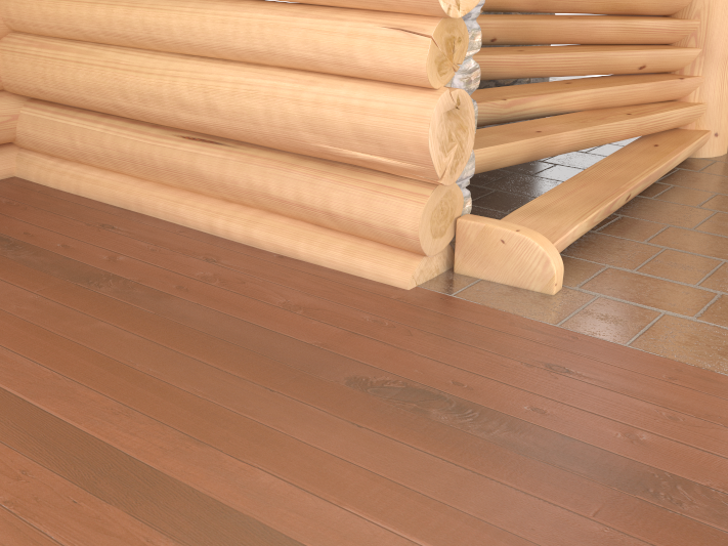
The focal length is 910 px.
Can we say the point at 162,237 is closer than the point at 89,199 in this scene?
Yes

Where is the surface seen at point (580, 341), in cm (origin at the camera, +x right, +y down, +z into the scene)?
(86, 28, 362)

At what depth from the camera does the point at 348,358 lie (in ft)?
11.4

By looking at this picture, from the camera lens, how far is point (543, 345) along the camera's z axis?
11.8 ft

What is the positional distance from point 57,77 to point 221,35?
54.4 inches

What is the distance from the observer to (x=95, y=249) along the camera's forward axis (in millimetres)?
4563

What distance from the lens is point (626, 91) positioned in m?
5.94

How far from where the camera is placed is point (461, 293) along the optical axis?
13.4 ft

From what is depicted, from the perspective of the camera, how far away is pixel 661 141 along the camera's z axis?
6.06 metres

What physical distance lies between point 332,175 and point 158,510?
2159mm

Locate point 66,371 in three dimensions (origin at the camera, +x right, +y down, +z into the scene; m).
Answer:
(-1.10, 0.36, 3.33)

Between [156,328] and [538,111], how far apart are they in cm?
297

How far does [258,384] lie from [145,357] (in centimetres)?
50

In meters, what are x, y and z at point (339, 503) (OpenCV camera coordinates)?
(-0.07, 0.66, 2.59)

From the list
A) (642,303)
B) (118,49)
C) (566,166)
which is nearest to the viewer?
(642,303)

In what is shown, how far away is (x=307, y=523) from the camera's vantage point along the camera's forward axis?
250cm

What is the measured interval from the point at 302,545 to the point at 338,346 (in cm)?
123

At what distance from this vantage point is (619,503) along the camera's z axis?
2.60m

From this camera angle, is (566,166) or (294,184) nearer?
(294,184)

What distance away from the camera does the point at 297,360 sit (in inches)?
136

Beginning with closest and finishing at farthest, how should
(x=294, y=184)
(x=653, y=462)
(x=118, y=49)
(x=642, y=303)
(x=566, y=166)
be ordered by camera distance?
(x=653, y=462), (x=642, y=303), (x=294, y=184), (x=118, y=49), (x=566, y=166)

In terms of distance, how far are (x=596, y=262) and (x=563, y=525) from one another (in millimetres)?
2182

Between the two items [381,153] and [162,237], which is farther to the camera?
[162,237]
